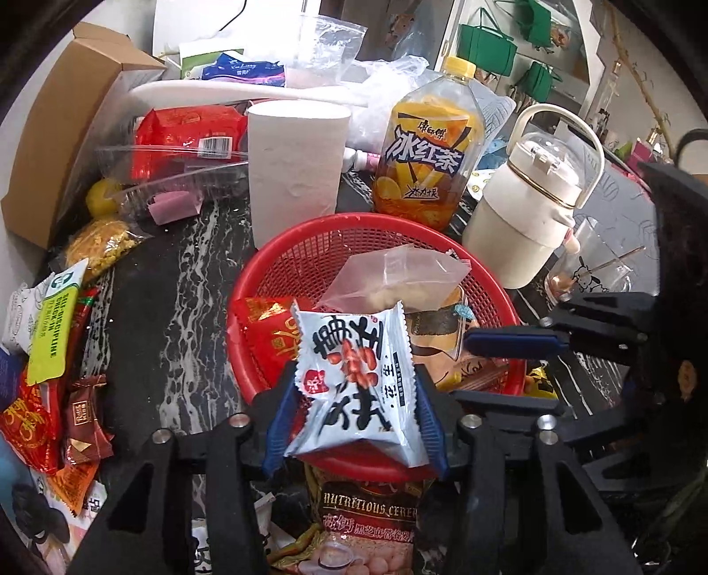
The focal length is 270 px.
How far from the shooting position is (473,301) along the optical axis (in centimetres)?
18.5

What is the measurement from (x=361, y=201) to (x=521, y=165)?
193 mm

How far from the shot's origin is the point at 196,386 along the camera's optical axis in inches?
6.08

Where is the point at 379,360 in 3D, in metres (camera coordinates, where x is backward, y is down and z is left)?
(-0.110, 0.025, -0.011)

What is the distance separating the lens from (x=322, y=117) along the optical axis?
14.5 cm

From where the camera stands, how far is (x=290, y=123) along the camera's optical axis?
0.467 feet

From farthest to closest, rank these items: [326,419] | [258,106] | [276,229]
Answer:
[276,229], [258,106], [326,419]

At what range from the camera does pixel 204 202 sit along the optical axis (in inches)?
10.54

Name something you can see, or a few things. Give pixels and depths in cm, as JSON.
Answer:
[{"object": "red basket", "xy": [275, 274], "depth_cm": 16.8}, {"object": "cereal bag", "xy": [370, 531], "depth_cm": 8.6}, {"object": "white peanut packet", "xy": [354, 376], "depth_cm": 10.2}]

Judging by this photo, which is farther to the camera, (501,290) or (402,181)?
(402,181)

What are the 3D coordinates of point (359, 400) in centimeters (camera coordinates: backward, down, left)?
(-9.6, 3.7, -0.3)

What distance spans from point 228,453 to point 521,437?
0.089m

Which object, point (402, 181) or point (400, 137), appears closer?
point (400, 137)

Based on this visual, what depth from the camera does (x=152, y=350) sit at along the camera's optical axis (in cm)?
16.0

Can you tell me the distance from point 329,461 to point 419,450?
0.036m

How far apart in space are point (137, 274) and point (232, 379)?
0.484ft

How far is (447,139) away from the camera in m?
0.205

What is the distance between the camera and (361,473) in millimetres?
94
